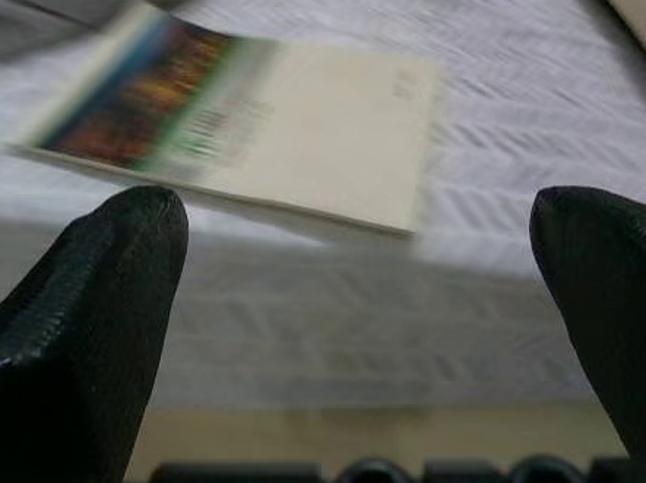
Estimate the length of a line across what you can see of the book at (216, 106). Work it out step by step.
True span ≈ 27.6 cm
Opposite edges: (83, 80), (427, 149)
Span in the image = sqrt((427 - 83)^2 + (149 - 80)^2) = 351 px
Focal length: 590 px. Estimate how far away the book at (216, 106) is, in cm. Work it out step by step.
Depth = focal length * true span / span in the image = 590 * 27.6 / 351 = 46.4 cm
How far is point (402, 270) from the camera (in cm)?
39.6
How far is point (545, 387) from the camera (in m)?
0.458
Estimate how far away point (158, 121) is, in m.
0.440
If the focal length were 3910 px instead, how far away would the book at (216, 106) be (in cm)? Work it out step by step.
Depth = focal length * true span / span in the image = 3910 * 27.6 / 351 = 307.5 cm
